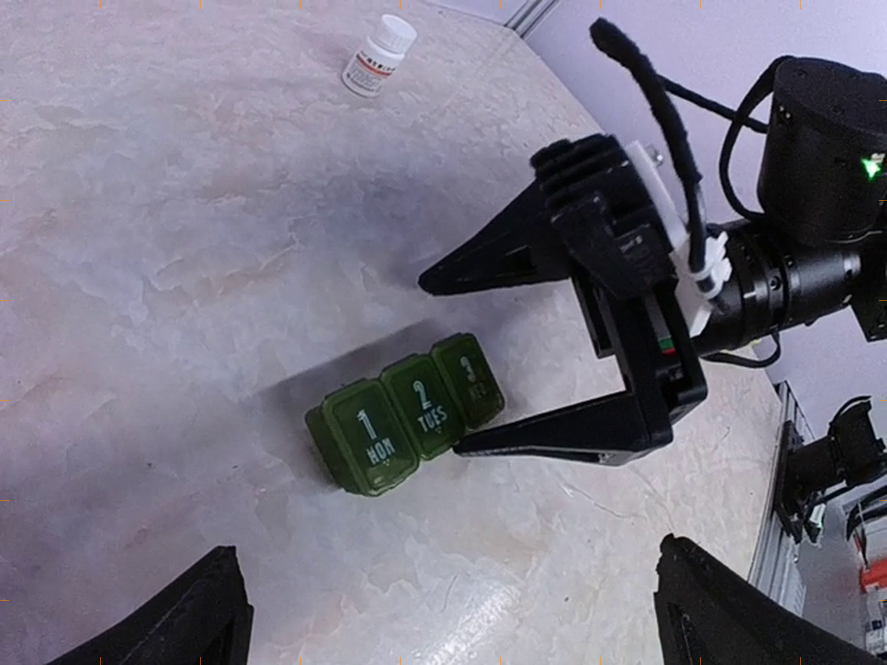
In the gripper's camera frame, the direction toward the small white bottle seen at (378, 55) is up.
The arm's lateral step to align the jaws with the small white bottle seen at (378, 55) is 46mm left.
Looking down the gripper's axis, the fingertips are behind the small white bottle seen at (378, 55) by 292mm.
